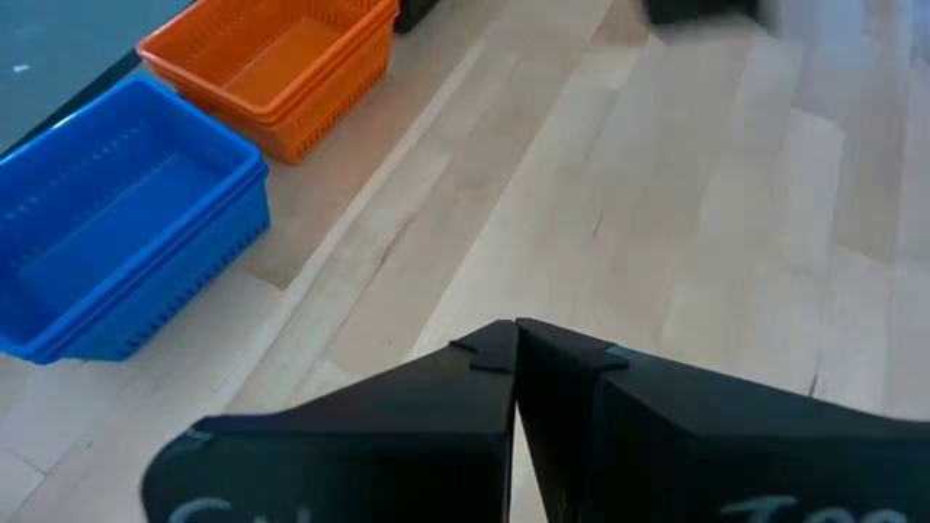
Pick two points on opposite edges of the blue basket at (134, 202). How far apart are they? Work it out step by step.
Physical span: about 13.2 cm
Opposite edges: (29, 144), (182, 305)
Span in pixels = sqrt((182 - 29)^2 + (305 - 144)^2) = 222 px
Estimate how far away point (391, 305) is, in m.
0.316
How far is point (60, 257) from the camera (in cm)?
31.7
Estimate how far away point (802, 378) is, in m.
0.305
